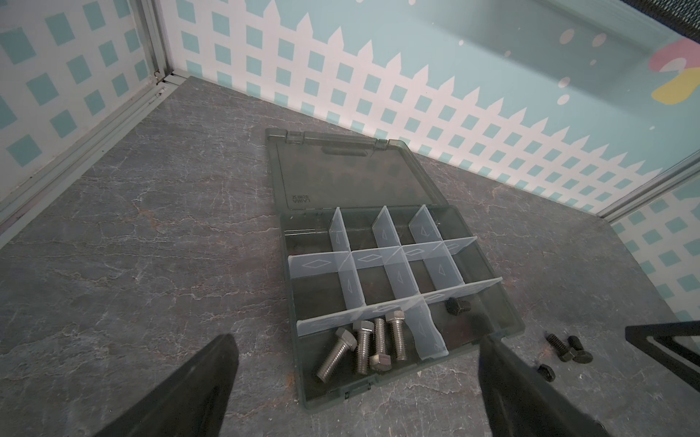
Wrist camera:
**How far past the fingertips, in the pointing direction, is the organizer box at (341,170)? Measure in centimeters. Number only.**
37.9

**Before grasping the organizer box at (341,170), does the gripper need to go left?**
yes

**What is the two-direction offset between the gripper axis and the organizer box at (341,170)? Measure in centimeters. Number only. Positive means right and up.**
(-1.9, -5.4)

